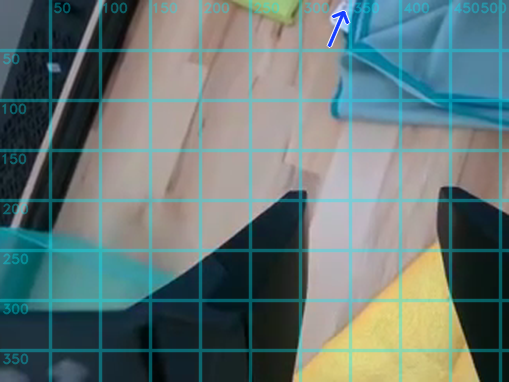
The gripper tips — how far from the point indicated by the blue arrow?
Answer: 0.318 meters
